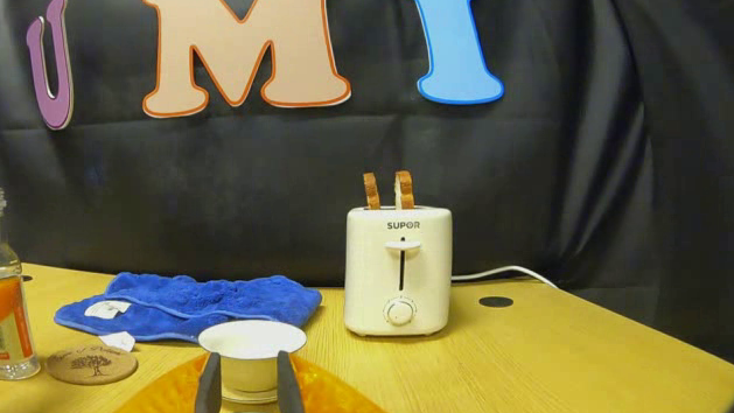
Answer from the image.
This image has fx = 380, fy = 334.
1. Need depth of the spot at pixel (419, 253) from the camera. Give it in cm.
42.4 centimetres
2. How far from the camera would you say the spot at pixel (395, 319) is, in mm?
414 millimetres
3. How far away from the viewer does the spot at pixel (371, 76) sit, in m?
0.633 metres
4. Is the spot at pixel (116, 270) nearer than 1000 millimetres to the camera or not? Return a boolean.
True
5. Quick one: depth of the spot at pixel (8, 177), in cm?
54.4 centimetres
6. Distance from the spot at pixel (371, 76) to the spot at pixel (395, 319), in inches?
18.2 inches
